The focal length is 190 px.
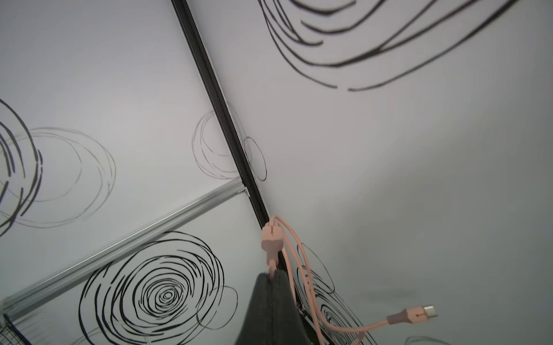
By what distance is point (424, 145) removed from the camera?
14.7cm

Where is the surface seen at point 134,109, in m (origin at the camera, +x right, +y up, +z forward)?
(-0.319, 0.136, 0.454)

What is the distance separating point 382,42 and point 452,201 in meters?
0.12

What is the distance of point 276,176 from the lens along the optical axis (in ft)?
1.39

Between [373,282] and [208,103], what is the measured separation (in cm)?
51.4

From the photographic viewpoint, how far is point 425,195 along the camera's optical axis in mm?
162

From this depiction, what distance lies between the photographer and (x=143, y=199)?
1.553 feet

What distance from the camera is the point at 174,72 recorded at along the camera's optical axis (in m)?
0.48

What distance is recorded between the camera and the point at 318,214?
12.95 inches

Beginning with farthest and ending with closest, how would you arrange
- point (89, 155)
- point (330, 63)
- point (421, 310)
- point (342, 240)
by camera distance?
1. point (89, 155)
2. point (342, 240)
3. point (421, 310)
4. point (330, 63)

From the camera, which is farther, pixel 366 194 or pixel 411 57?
pixel 366 194

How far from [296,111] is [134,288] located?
21.92 inches

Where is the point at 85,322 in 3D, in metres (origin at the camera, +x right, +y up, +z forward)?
(-0.427, -0.330, 0.445)

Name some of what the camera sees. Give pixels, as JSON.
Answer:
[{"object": "pink cable", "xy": [271, 241]}]

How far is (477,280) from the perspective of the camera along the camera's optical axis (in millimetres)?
154

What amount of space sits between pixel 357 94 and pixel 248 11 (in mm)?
206

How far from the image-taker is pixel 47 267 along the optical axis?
40.6cm

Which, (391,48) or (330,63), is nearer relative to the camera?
(391,48)
